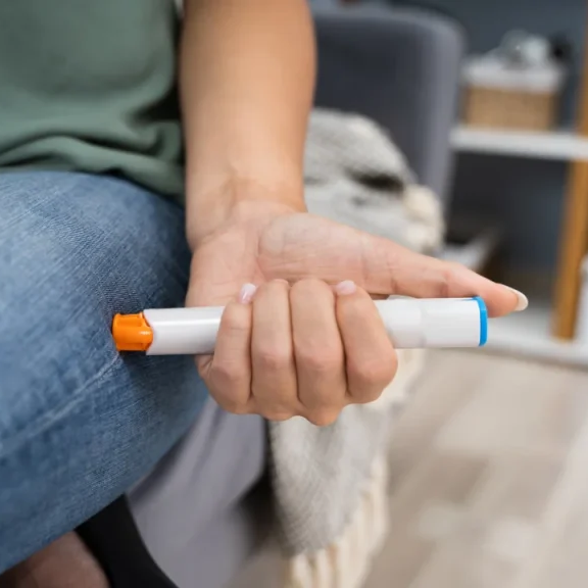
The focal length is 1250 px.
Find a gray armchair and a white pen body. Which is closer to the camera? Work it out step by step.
Gray armchair: pixel (395, 79), depth ≈ 100.5 cm
White pen body: pixel (395, 317), depth ≈ 49.8 cm
Depths: 49.8 < 100.5
Closer to the camera: white pen body
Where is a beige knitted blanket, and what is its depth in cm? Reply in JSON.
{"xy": [356, 441], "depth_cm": 74.3}
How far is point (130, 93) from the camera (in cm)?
61.3
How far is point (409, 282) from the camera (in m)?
0.524
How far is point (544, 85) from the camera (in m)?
1.444
